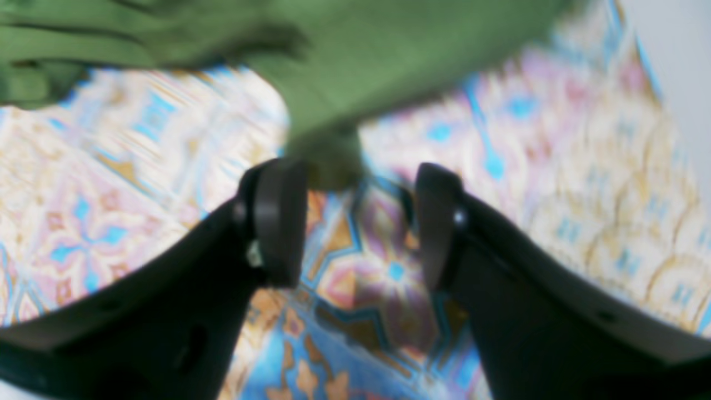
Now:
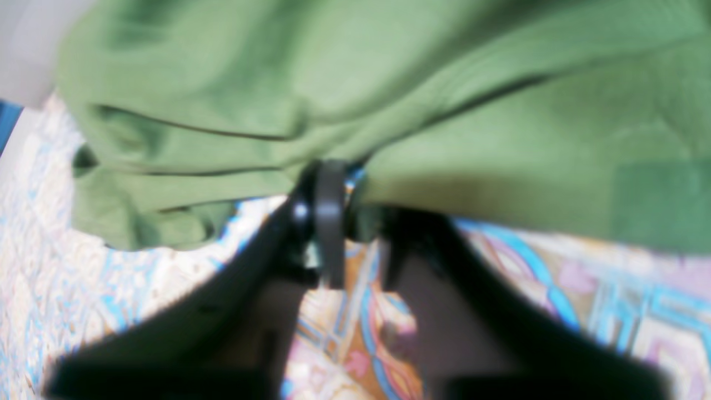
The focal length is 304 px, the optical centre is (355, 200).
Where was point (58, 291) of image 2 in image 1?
out of view
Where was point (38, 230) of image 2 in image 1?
out of view
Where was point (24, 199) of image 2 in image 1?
out of view
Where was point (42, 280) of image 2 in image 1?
out of view
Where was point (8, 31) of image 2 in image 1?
out of view
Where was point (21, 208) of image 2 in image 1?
out of view
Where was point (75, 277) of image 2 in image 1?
out of view
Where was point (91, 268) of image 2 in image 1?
out of view
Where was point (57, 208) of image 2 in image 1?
out of view
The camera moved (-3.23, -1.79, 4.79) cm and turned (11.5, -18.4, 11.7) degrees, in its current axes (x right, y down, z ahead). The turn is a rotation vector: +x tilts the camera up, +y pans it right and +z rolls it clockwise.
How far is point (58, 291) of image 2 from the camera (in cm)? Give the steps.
Same point in image 1: out of view, so can't triangulate
Estimated depth: about 32.3 cm
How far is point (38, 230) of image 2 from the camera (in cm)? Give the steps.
Same point in image 1: out of view, so can't triangulate
Estimated depth: about 38.9 cm
